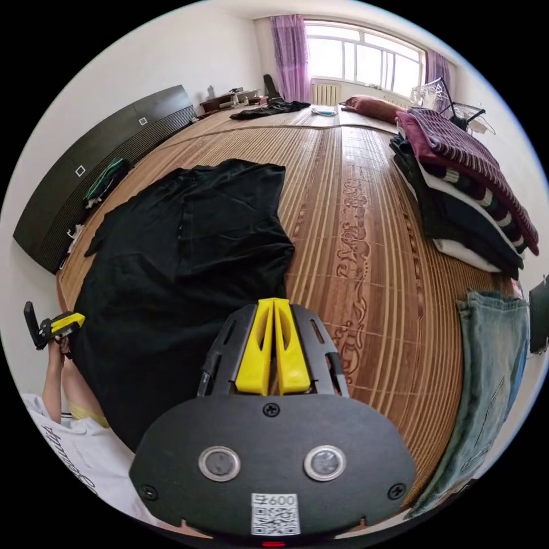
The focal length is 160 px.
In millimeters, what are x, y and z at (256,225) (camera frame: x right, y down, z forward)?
(-26, -104, 287)

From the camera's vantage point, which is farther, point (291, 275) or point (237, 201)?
point (237, 201)

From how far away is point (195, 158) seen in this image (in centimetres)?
50.0

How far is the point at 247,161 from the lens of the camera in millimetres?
401

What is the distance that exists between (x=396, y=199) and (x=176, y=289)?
0.464m

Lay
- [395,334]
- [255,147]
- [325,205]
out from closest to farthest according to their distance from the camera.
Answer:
1. [395,334]
2. [325,205]
3. [255,147]

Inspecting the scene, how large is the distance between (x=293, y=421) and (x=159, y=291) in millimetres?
313

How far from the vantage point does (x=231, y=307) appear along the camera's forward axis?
22.8cm

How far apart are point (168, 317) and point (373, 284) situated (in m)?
0.318

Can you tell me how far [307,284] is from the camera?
0.217 meters

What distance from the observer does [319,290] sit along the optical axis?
0.208 m

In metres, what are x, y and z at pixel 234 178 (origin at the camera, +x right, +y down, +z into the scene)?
(-0.097, -0.274, 0.373)

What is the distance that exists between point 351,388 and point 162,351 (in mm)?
275

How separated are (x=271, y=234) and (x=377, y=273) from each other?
17.8 cm

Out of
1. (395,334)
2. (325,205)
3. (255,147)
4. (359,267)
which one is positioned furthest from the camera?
(255,147)

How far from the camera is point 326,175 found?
31.8 centimetres

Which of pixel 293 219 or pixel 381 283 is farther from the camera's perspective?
pixel 293 219

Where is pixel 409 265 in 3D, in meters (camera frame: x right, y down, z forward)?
(0.211, -0.025, 0.190)

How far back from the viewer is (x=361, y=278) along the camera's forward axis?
19.9 centimetres

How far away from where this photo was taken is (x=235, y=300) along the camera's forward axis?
0.232 m

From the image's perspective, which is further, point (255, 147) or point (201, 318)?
point (255, 147)

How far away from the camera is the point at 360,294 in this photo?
7.48 inches

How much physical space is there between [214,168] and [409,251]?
551 millimetres
